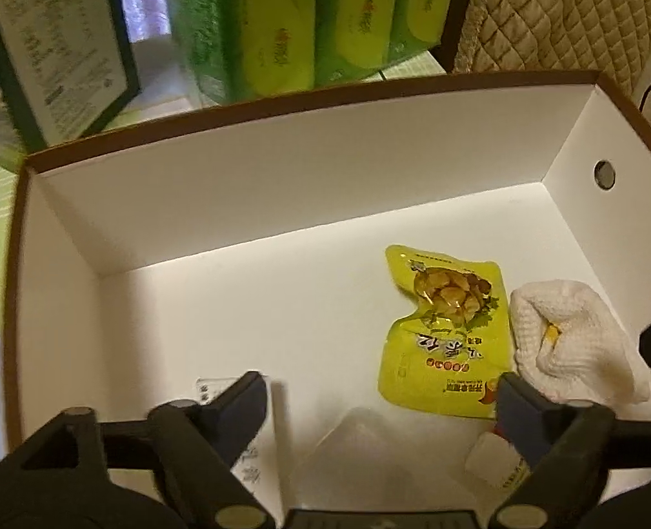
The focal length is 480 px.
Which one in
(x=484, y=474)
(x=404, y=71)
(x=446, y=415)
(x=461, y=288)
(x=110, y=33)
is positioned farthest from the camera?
(x=404, y=71)

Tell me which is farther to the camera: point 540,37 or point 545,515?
point 540,37

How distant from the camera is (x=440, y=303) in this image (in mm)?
280

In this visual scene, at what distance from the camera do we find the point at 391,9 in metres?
0.367

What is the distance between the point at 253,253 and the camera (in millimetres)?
313

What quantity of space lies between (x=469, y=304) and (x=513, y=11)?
0.400m

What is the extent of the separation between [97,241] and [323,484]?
19.0cm

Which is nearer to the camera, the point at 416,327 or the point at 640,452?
the point at 640,452

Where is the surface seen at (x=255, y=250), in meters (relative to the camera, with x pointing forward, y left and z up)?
(0.313, 0.046, 0.009)

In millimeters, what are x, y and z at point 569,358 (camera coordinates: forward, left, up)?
(238, -133, -52)

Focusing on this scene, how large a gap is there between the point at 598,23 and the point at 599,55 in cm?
6.1

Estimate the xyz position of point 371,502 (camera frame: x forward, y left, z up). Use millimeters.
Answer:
(238, -22, -128)

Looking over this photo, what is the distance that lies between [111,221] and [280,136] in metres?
0.109

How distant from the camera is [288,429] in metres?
0.258

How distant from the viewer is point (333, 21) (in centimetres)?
33.9

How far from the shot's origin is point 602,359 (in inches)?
9.06

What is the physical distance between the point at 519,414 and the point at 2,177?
41.7 centimetres

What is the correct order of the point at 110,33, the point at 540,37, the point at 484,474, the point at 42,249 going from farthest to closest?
1. the point at 540,37
2. the point at 110,33
3. the point at 484,474
4. the point at 42,249

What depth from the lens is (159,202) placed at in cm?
25.6

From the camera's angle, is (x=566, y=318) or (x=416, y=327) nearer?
(x=566, y=318)

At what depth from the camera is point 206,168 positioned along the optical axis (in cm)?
24.6

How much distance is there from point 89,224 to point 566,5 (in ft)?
1.887

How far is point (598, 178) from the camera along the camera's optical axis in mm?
291
